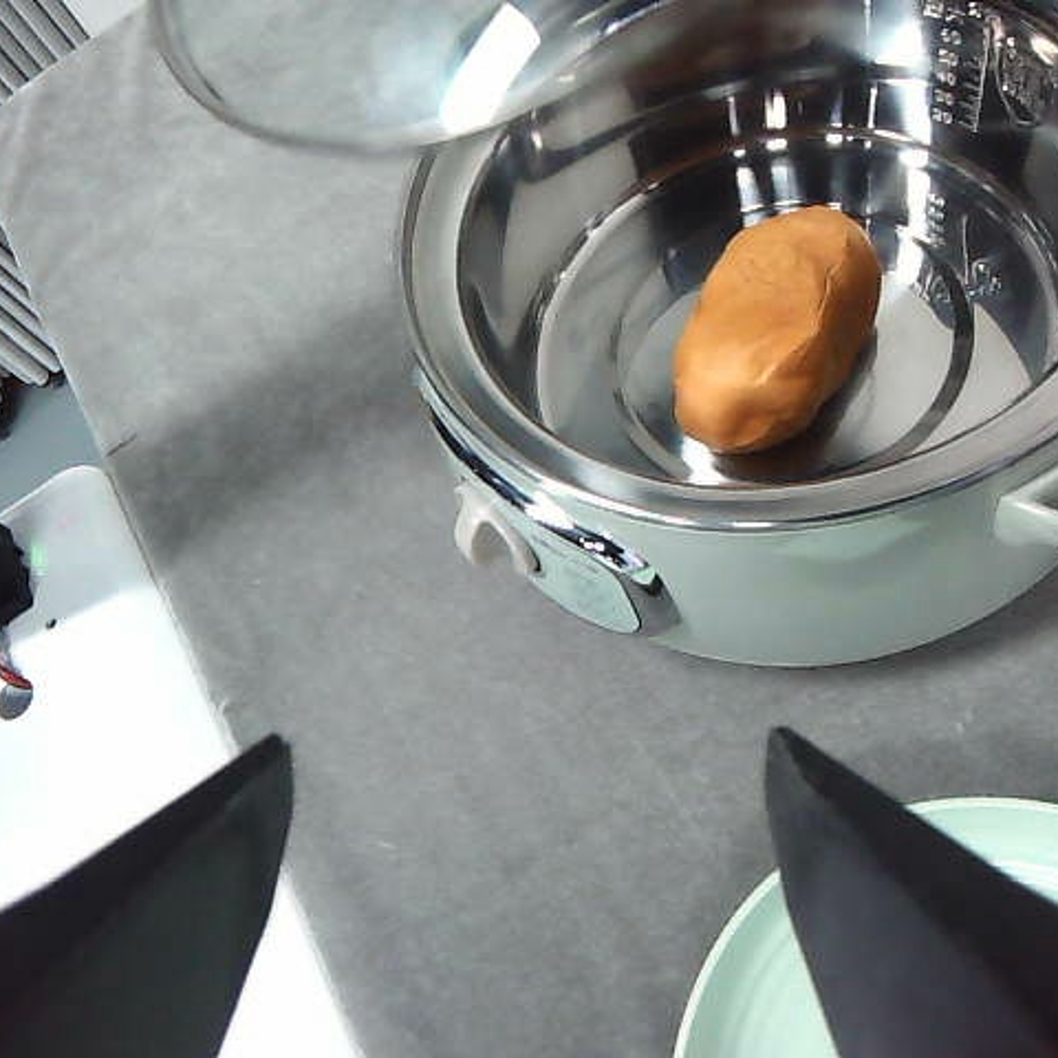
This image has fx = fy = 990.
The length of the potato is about 8.9 cm.
